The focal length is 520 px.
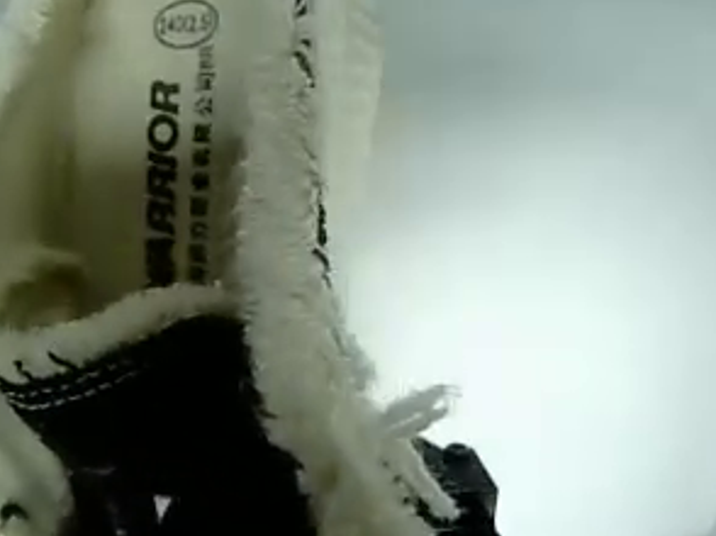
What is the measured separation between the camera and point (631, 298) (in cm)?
18.2

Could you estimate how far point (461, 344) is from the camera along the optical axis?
186 millimetres

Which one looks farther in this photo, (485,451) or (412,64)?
(485,451)

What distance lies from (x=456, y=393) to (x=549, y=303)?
48 mm

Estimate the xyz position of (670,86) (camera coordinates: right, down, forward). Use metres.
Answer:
(0.124, -0.067, 0.165)

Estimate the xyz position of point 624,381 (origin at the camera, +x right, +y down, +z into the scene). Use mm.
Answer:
(109, 48, 188)

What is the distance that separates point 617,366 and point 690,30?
139 millimetres

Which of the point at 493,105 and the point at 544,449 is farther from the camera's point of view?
the point at 544,449

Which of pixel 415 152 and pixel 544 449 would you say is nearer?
pixel 415 152

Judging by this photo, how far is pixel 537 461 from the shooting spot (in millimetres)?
196

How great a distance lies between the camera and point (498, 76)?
167mm

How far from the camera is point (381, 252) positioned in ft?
0.59

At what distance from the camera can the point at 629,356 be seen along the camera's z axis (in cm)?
18.6

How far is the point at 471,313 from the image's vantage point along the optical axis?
0.604ft

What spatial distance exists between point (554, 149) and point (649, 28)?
6.6 cm

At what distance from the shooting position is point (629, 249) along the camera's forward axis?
178 millimetres

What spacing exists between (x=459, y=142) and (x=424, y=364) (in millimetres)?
81

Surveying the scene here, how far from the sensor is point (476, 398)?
7.50 inches

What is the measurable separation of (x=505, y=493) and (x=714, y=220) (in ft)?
0.47

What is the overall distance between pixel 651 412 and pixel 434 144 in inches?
5.80

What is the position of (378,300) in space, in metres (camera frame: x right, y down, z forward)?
(0.007, 0.012, 0.183)
